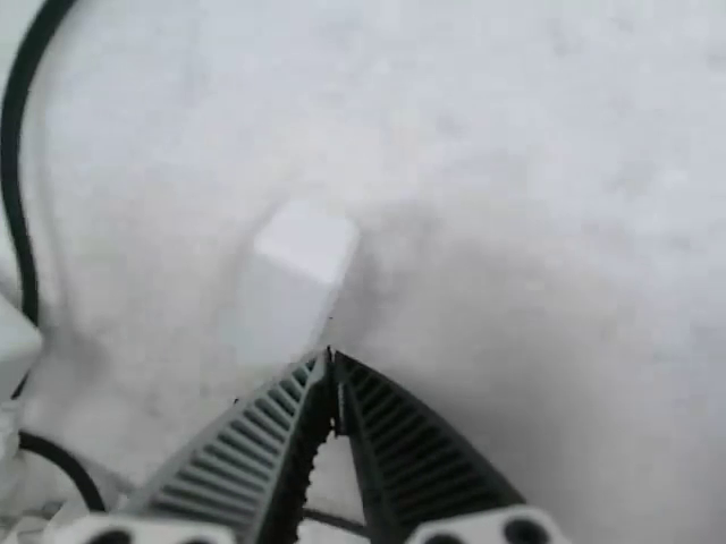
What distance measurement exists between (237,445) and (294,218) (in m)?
0.062

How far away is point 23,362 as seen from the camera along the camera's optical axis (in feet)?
0.443

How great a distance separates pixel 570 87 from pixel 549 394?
0.285 ft

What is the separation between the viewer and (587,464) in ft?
0.534

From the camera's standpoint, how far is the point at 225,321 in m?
0.150

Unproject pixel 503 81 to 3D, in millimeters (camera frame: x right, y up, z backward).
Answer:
(33, 45, -120)

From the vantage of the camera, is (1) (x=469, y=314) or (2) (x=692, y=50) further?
(1) (x=469, y=314)

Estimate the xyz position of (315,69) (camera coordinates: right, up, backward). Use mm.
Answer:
(-11, 48, -121)

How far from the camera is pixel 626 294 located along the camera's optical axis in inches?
5.50

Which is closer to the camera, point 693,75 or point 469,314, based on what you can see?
point 693,75

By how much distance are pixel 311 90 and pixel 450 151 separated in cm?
3.7

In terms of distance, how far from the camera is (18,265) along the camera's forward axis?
5.57 inches

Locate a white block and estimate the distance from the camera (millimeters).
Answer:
(301,265), 137 millimeters

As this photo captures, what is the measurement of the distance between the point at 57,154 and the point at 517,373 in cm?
14.0

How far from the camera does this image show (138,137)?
0.427ft

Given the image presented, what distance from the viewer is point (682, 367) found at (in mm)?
148

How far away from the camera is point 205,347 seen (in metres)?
0.154

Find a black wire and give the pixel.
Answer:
(13, 169)
